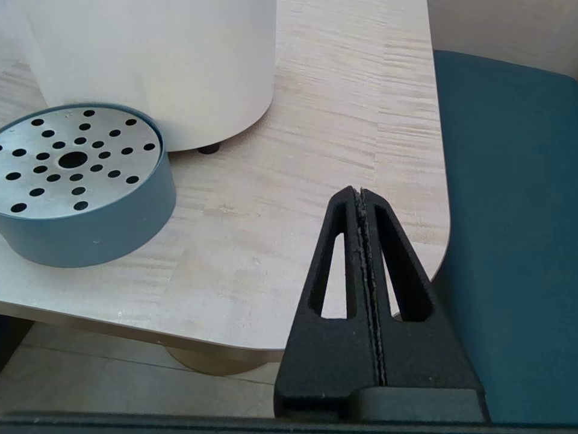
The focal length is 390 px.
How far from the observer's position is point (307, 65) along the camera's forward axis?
46.3 centimetres

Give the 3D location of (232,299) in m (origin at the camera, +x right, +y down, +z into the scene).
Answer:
(-0.036, 0.053, 0.251)

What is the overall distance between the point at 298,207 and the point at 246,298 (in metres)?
0.09

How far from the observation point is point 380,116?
39.4 centimetres

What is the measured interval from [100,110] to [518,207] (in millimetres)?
699

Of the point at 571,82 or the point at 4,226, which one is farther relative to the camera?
the point at 571,82

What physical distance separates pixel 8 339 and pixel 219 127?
1.02 metres

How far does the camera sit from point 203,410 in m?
0.94

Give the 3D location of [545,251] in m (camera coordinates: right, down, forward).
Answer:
(0.444, 0.059, 0.626)

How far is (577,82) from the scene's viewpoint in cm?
104.0

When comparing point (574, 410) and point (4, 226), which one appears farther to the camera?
point (574, 410)

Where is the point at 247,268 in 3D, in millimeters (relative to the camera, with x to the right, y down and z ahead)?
(-28, 35, 267)

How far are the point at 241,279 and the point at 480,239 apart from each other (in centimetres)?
52.8

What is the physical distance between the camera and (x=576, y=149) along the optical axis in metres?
0.81

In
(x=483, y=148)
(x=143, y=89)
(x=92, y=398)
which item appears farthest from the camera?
(x=92, y=398)

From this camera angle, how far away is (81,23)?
0.26 meters

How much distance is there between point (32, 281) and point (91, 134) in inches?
4.27

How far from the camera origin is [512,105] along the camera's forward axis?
0.93 m

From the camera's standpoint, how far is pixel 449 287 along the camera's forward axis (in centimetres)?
59.1

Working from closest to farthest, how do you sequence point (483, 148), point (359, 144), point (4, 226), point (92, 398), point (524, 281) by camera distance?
1. point (4, 226)
2. point (359, 144)
3. point (524, 281)
4. point (483, 148)
5. point (92, 398)

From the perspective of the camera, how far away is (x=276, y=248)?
0.28 meters

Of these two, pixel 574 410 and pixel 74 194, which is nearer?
pixel 74 194

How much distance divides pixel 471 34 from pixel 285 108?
1.00 m
